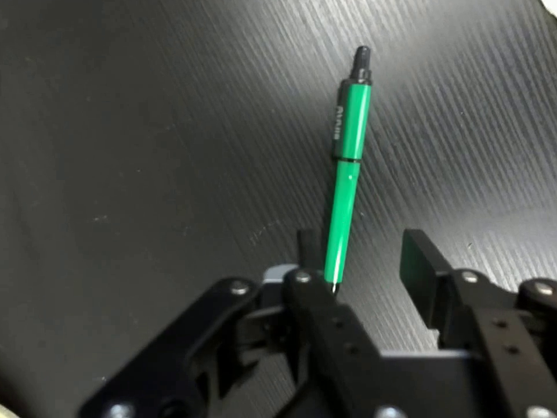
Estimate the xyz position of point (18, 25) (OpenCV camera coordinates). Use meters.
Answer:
(-0.132, -0.093, 0.218)

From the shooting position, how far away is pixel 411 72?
0.213 metres

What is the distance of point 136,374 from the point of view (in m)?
0.087

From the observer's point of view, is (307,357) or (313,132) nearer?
(307,357)

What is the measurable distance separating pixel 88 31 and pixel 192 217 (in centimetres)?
10.8

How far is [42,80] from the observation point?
0.729 ft

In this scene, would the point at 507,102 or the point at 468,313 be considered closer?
the point at 468,313

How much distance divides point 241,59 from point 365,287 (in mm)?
138

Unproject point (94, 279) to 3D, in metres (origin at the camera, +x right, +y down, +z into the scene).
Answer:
(-0.104, 0.040, 0.241)

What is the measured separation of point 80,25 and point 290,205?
5.52 inches

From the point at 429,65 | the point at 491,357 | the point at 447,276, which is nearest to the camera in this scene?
the point at 491,357

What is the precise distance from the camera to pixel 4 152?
0.756 ft

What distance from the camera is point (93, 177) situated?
0.230 meters

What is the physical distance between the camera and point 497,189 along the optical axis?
0.732 ft

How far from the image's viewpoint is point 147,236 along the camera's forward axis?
0.235m

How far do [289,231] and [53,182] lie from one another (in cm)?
13.1

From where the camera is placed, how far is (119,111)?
8.77 inches

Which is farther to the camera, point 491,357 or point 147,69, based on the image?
point 147,69

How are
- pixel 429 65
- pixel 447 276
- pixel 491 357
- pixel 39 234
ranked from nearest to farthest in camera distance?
pixel 491 357 → pixel 447 276 → pixel 429 65 → pixel 39 234

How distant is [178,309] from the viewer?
24.2cm

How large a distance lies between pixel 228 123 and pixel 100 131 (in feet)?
0.223

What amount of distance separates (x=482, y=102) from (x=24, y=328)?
283mm

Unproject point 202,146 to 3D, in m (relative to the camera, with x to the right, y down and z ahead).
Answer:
(-0.040, -0.033, 0.224)
